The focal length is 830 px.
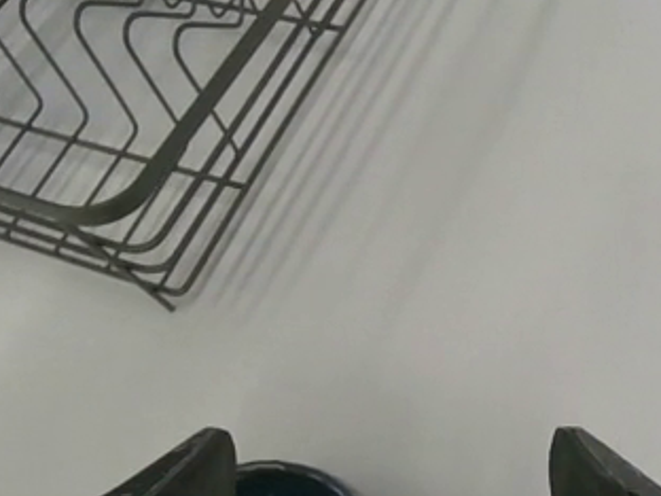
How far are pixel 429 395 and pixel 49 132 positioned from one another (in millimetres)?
254

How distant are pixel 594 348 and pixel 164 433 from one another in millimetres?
189

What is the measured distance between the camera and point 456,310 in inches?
14.51

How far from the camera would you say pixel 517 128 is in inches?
16.55

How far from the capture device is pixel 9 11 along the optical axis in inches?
21.12

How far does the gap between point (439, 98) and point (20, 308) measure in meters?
0.234

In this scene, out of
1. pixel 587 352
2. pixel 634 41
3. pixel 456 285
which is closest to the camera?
pixel 587 352

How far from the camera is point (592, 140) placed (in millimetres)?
408

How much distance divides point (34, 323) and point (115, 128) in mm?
118

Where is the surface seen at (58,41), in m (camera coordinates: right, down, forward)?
(-0.157, -0.119, 0.513)

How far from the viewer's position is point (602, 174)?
395mm

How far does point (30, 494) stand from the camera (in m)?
0.356

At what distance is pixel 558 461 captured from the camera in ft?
0.448

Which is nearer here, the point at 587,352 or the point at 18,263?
the point at 587,352

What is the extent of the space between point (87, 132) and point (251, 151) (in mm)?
93

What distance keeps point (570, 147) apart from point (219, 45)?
206mm

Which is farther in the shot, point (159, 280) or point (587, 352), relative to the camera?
point (159, 280)

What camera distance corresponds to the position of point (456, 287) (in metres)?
0.375

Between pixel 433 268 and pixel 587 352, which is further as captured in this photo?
pixel 433 268

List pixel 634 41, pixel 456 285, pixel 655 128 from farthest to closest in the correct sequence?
pixel 634 41 > pixel 655 128 > pixel 456 285

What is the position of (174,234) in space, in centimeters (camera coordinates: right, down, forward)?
(-7.5, -0.6, 41.7)

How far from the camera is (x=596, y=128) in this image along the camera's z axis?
0.411 meters

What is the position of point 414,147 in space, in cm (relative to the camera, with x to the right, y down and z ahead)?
(4.3, -5.0, 42.5)
